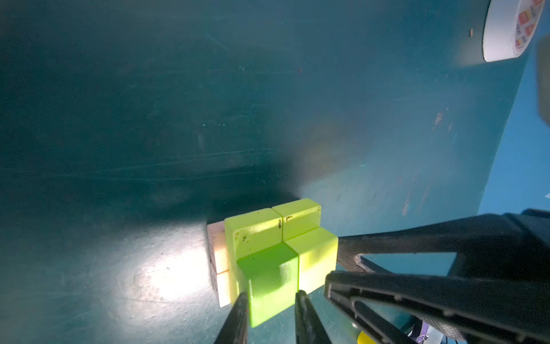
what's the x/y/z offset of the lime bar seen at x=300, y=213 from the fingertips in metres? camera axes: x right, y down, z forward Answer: [0.018, -0.035, 0.025]
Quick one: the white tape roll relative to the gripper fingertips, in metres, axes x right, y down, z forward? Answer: [0.258, -0.209, 0.123]
